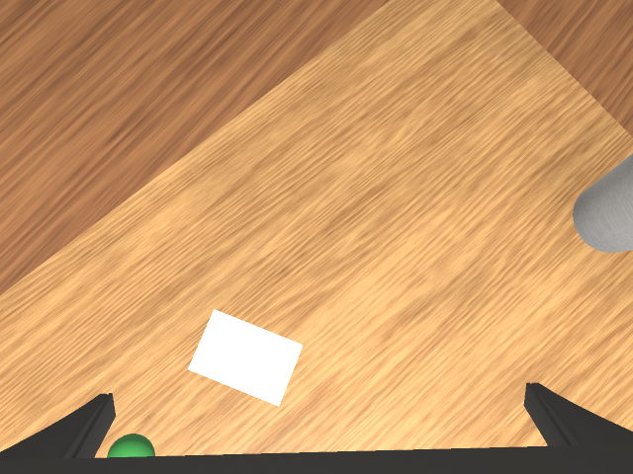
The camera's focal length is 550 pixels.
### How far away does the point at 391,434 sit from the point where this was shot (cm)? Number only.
33.4

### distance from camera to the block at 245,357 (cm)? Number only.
28.7

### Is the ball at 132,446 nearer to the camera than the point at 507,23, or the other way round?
ball at 132,446

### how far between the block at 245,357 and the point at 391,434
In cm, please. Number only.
11.0

